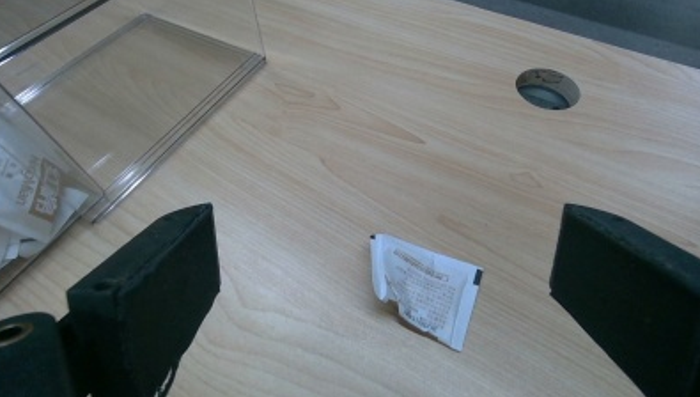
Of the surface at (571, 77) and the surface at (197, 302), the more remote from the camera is the surface at (571, 77).
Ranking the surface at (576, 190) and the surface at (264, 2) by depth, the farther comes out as the surface at (264, 2).
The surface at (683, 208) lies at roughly 24.4 cm from the camera.
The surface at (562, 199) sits 25.0 cm from the camera.
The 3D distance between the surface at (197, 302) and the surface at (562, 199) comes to 24.0 cm.
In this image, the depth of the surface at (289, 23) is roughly 36.3 cm.
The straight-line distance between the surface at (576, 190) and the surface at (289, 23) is 28.4 cm.
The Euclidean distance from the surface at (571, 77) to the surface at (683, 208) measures 13.1 cm.
